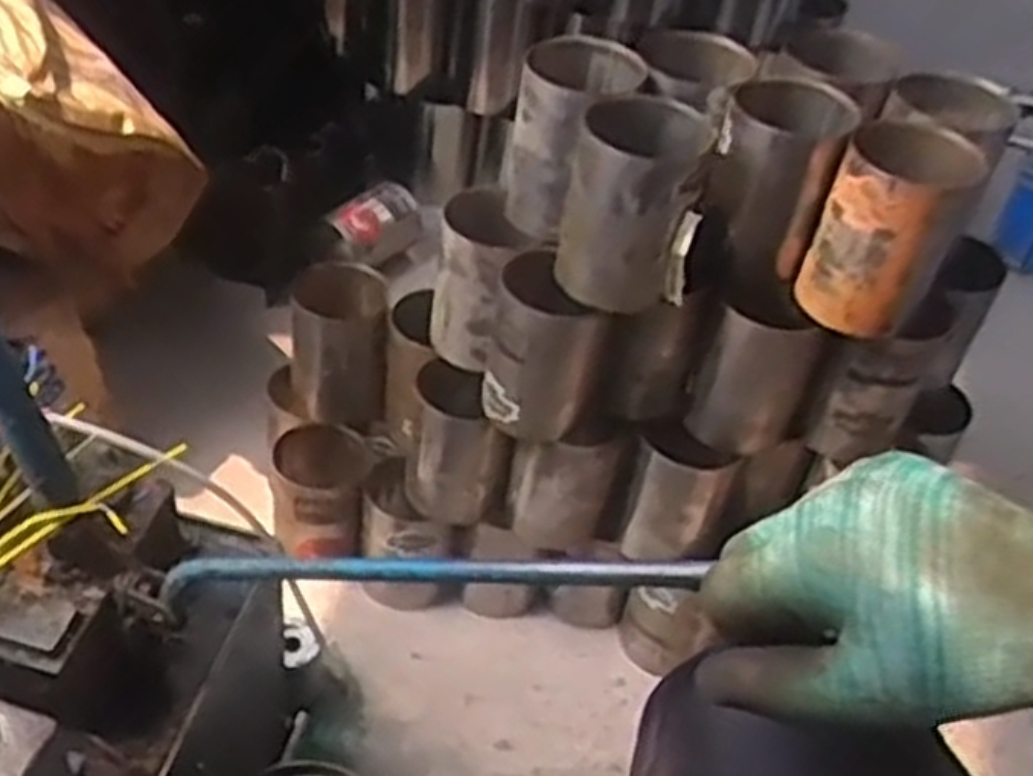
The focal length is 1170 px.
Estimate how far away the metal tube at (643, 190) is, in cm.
87.0
